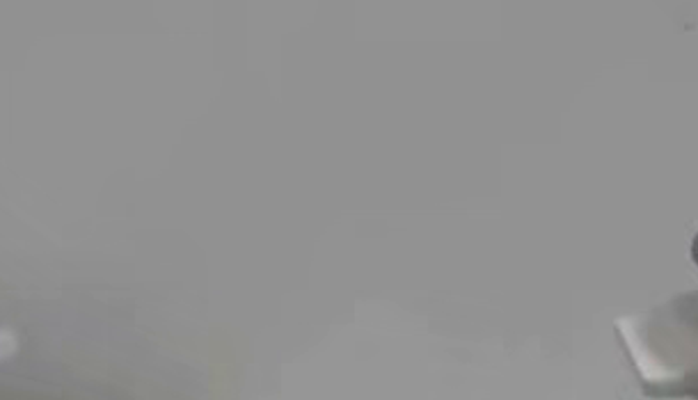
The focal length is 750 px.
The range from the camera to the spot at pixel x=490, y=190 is 63.1 cm.
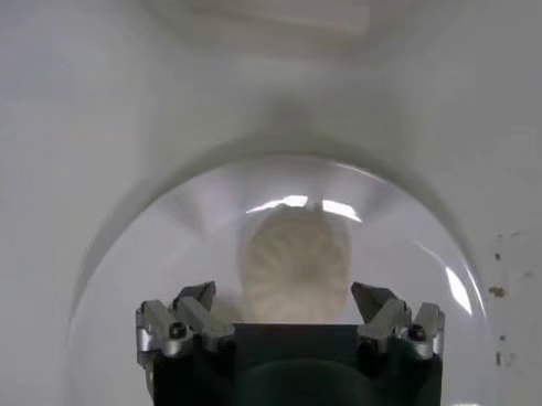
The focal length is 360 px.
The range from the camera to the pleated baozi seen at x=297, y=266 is 27.5 cm.
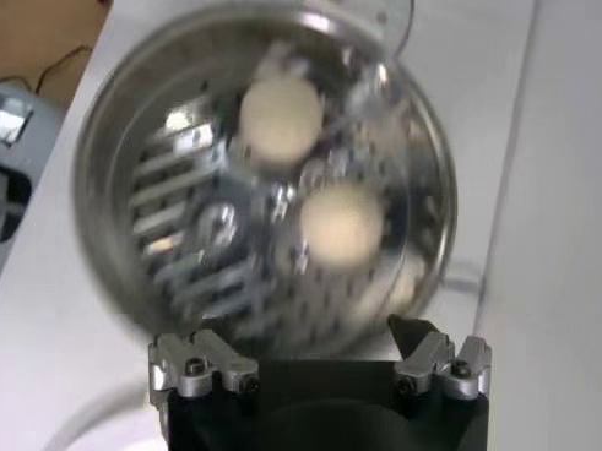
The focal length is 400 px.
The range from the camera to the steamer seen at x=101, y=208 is 30.7 cm.
